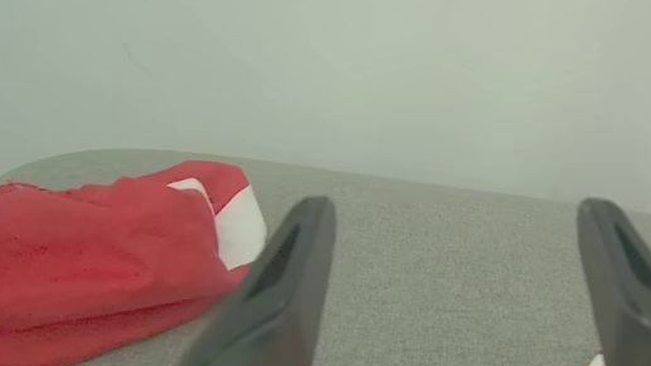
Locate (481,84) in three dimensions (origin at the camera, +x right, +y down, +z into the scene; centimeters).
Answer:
(16.0, -10.2, 61.4)

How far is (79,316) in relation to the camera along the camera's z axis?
279 millimetres

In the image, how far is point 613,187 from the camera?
634mm

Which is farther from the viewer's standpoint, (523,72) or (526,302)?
(523,72)

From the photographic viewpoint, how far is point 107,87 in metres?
0.69

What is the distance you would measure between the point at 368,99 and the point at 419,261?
0.31 meters

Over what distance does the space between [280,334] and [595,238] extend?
50mm

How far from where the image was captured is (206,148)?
2.305 ft

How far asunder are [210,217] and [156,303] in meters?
0.04

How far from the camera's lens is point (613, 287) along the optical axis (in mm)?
81

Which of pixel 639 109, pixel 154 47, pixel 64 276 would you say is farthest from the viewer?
pixel 154 47

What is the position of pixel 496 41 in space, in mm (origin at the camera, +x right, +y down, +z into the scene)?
(171, -143, 593)

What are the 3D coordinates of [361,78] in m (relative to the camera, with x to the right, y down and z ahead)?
(0.039, -0.109, 0.636)

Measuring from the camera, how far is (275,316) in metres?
0.08

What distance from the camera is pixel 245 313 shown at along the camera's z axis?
0.08 meters

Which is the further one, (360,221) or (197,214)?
(360,221)

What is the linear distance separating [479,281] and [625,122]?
36.1 centimetres

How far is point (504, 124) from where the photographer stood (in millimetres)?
628

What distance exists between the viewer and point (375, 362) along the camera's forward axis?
0.29m

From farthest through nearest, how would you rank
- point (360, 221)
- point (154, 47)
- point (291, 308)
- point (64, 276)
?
1. point (154, 47)
2. point (360, 221)
3. point (64, 276)
4. point (291, 308)

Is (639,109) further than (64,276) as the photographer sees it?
Yes

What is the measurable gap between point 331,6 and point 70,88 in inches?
11.81

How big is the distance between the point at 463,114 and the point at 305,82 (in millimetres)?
169
